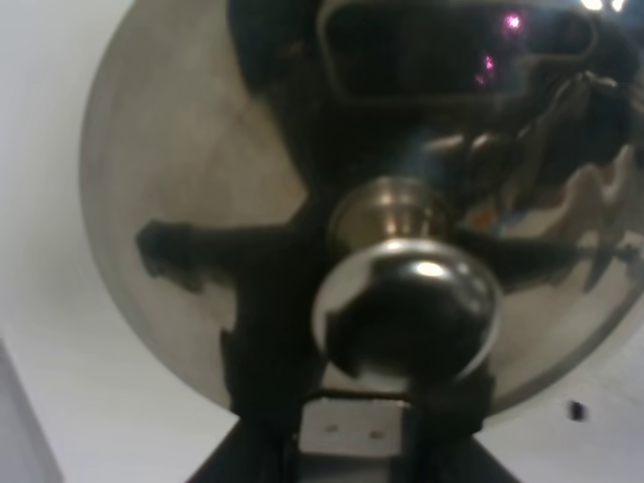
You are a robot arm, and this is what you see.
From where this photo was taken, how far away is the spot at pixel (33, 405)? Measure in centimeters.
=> 35.1 centimeters
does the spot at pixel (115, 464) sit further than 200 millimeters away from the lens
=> yes
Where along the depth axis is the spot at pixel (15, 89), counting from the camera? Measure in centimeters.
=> 29.8 centimeters
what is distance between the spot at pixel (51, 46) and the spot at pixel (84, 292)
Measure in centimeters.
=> 12.1 centimeters
